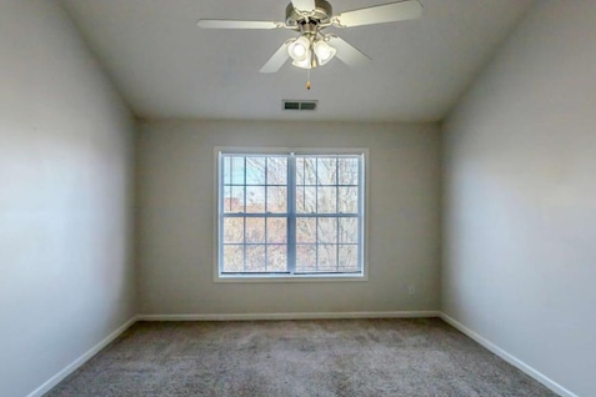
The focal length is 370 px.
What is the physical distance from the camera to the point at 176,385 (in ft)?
8.61

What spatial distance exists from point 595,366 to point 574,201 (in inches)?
41.5

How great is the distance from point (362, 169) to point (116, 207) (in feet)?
9.35

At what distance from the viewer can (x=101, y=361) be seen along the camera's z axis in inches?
121

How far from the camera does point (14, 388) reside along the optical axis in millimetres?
2200

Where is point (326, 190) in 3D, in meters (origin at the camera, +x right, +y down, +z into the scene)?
(0.36, -0.09, 4.66)

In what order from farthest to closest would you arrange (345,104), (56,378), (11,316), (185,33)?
(345,104) > (185,33) > (56,378) > (11,316)

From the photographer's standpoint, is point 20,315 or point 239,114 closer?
point 20,315

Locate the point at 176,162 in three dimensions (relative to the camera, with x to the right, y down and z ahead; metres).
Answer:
(-1.45, -0.42, 4.42)

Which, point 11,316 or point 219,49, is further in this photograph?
point 219,49

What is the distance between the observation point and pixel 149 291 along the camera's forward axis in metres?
4.33

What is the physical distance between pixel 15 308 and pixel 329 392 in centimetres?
211

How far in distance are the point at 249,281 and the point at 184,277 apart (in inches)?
30.6

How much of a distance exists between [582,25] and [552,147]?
794mm

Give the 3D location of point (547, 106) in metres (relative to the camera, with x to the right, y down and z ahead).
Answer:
(1.84, -0.67, 2.76)

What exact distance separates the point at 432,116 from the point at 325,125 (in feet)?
4.23

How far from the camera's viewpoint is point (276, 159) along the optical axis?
15.1 ft

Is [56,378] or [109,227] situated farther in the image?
[109,227]

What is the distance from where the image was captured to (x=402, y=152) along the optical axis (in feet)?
15.1

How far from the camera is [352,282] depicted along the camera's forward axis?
448 centimetres

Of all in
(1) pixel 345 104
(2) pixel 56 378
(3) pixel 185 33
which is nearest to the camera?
(2) pixel 56 378

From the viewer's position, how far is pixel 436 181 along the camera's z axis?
15.1 feet

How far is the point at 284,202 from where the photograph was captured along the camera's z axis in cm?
460
